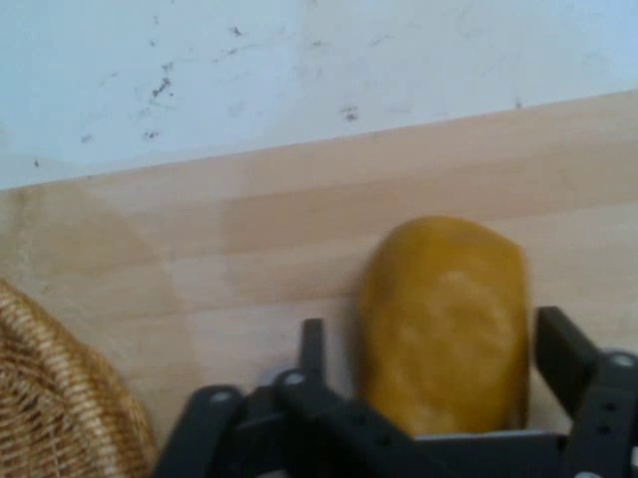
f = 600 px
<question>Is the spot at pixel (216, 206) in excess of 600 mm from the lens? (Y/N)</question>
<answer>N.</answer>
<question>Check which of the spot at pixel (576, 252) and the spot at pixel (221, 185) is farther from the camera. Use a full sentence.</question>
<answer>From the camera's viewpoint, the farther of the spot at pixel (576, 252) and the spot at pixel (221, 185) is the spot at pixel (221, 185).</answer>
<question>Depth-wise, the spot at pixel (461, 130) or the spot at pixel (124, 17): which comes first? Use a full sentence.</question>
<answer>Between the spot at pixel (461, 130) and the spot at pixel (124, 17), the one more in the foreground is the spot at pixel (461, 130).</answer>
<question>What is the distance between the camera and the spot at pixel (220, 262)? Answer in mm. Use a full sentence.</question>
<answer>In this image, the depth of the spot at pixel (220, 262) is roughly 256 mm.</answer>
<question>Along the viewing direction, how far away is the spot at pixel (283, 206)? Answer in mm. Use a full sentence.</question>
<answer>From where the picture was taken, the spot at pixel (283, 206) is about 258 mm away.</answer>
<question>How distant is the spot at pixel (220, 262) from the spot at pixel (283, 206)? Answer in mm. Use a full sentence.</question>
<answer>The distance of the spot at pixel (283, 206) from the spot at pixel (220, 262) is about 36 mm.</answer>
